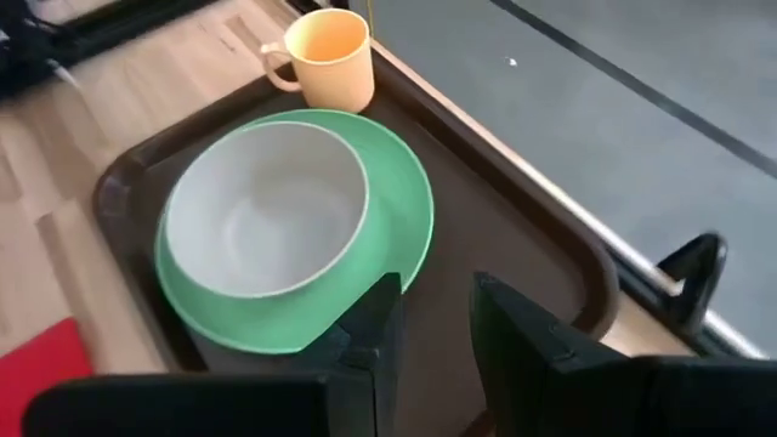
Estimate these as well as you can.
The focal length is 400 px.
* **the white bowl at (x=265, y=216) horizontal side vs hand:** left
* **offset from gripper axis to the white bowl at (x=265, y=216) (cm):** left 14; down 8
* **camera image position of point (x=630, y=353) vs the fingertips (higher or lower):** lower
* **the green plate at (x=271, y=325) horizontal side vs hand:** left
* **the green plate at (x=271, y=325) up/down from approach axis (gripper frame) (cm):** down 15
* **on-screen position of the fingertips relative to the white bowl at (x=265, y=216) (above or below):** below
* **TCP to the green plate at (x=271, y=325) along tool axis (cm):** 19
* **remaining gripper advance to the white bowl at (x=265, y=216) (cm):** 27
